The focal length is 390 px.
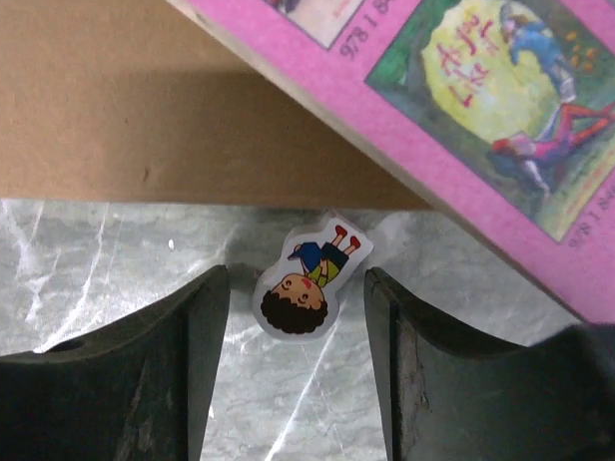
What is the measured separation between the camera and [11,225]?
0.147 m

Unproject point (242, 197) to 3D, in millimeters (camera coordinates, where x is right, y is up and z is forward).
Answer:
(-14, 7, 84)

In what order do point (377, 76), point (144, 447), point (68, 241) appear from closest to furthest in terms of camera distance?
point (377, 76) < point (144, 447) < point (68, 241)

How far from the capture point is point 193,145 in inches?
3.20

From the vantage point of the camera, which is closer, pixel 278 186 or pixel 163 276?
pixel 278 186

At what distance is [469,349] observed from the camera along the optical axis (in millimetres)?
66

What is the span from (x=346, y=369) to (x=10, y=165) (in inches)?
5.33

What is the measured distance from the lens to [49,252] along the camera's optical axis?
150 millimetres

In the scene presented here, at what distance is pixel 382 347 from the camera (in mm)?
106

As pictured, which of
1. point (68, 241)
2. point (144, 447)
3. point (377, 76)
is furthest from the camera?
point (68, 241)

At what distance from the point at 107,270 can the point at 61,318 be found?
29mm

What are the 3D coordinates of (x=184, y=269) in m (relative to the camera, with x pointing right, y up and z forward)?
(-0.048, -0.015, 0.153)

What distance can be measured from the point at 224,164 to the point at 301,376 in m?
0.113

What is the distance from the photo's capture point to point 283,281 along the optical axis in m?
0.138

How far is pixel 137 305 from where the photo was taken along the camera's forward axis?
0.512 feet

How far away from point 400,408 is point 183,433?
0.169 ft

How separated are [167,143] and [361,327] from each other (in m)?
0.110

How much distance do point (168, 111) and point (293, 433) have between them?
14.8 centimetres

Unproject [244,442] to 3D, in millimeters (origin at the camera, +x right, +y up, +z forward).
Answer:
(-28, -94, 173)

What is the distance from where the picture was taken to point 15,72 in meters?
0.077

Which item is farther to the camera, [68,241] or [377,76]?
[68,241]

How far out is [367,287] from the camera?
0.138 m

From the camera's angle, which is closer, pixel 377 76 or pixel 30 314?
pixel 377 76
